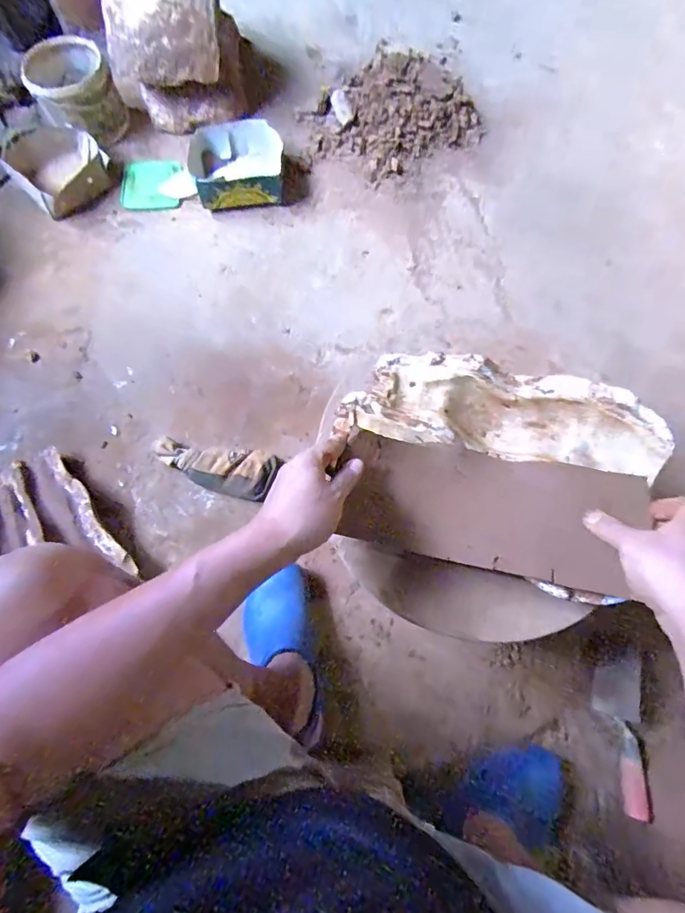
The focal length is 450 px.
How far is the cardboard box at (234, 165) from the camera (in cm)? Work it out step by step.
Endpoints: (187, 165), (282, 165)
Actual size ~ 21.4 cm
Size in pixels = 282 - 187 = 95 px
Depth = focal length * actual size / size in pixels = 450 * 21.4 / 95 = 101.4 cm
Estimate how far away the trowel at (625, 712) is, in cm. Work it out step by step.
Endpoints: (627, 648), (640, 821)
Actual size ~ 26.5 cm
Size in pixels = sqrt((640 - 627)**2 + (821 - 648)**2) = 173 px
Depth = focal length * actual size / size in pixels = 450 * 26.5 / 173 = 68.9 cm
